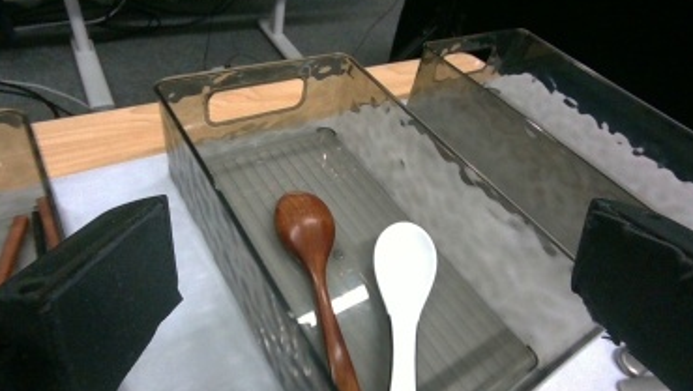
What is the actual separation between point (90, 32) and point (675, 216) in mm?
1839

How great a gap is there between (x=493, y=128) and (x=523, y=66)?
16.3 cm

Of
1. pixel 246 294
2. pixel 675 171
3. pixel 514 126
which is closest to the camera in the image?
pixel 246 294

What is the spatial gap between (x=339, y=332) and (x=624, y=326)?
0.178m

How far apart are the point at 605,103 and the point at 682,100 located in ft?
2.328

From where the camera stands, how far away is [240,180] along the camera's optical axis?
1.026ft

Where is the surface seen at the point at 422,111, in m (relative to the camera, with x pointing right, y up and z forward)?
(0.074, 0.083, 0.403)

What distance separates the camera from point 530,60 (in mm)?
448

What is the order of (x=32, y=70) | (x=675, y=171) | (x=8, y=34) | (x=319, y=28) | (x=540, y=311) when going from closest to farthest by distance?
1. (x=540, y=311)
2. (x=675, y=171)
3. (x=8, y=34)
4. (x=32, y=70)
5. (x=319, y=28)

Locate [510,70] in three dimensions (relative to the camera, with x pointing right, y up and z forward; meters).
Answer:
(0.188, 0.144, 0.471)

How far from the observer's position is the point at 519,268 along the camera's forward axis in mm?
254

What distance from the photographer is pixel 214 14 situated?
5.980 ft

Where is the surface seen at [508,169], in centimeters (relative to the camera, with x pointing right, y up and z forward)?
(13.5, 2.2, 34.3)

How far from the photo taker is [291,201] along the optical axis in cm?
28.5

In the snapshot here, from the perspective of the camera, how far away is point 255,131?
338 millimetres

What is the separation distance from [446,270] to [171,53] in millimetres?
1571

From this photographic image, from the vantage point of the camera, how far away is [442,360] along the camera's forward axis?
24.7cm

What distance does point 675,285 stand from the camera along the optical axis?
0.065 m

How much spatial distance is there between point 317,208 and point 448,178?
9.2 centimetres

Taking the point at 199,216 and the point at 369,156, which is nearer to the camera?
the point at 199,216

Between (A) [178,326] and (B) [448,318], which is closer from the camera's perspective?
(A) [178,326]

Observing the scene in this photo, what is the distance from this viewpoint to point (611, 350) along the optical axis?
0.911ft

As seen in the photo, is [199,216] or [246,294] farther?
[199,216]
